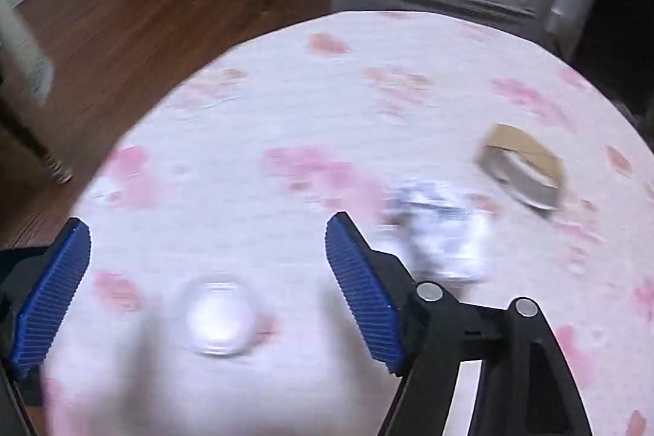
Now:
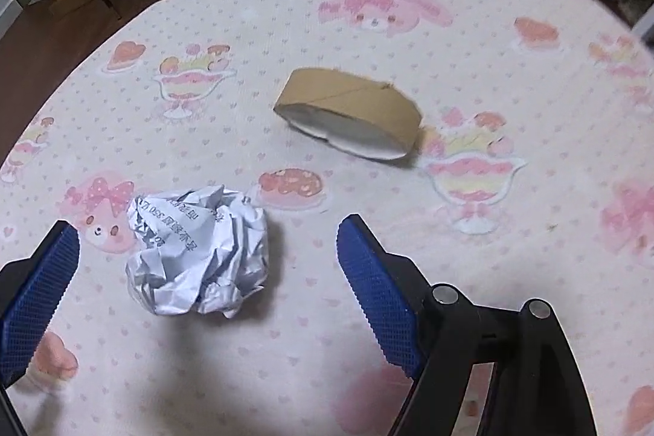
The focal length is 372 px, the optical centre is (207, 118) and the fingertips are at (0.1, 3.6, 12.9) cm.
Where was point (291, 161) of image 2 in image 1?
[481, 189]
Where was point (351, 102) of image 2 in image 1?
[538, 161]
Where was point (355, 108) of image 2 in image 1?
[540, 166]
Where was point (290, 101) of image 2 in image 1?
[499, 144]
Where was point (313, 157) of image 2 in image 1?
[493, 191]
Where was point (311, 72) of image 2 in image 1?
[512, 130]
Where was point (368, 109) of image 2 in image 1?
[547, 170]
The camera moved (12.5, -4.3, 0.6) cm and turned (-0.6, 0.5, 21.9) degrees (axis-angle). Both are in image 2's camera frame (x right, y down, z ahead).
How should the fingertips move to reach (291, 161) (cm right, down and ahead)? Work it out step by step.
In image 1: (481, 189)
Lens distortion: too large to triangulate
Depth ≈ 16.9 cm
Right of the camera = (x − centre x) × depth / focal length = (291 − 207) × 16.9 / 372 = 3.8 cm
Down from the camera = (y − centre y) × depth / focal length = (161 − 118) × 16.9 / 372 = 2.0 cm
From the fingertips = (right, down, depth) − fingertips = (3.8, 2.0, 16.9) − (0.1, 3.6, 12.9) = (3.7, -1.6, 4.0) cm
Would the fingertips close on that exact spot? no
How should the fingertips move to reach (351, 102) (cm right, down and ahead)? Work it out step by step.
In image 1: (538, 161)
Lens distortion: too large to triangulate
Depth ≈ 14.1 cm
Right of the camera ≈ 5.8 cm
Down from the camera ≈ -0.6 cm
From the fingertips = (right, down, depth) − fingertips = (5.8, -0.6, 14.1) − (0.1, 3.6, 12.9) = (5.7, -4.2, 1.2) cm
Would the fingertips close on that exact spot? no
